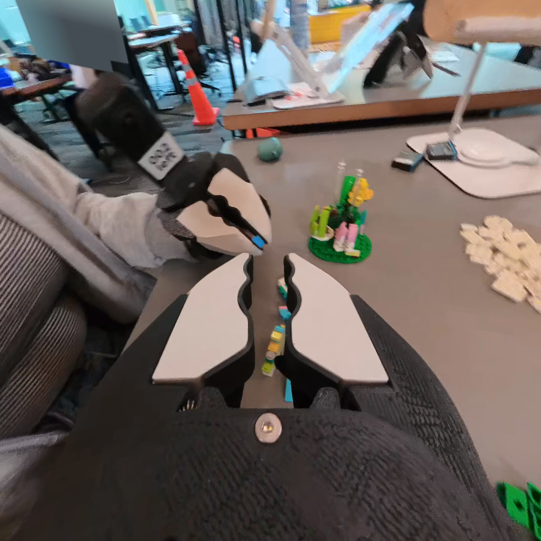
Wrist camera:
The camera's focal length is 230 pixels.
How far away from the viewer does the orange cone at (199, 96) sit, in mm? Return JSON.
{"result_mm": 2691}
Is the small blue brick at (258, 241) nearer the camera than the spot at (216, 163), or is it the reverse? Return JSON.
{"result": "small blue brick at (258, 241)"}
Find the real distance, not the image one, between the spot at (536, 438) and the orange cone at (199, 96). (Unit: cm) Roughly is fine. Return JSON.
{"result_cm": 349}
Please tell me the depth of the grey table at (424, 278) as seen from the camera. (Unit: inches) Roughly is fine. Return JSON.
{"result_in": 10}
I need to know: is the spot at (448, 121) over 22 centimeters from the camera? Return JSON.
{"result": true}
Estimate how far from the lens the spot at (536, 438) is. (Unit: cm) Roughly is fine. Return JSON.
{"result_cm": 16}
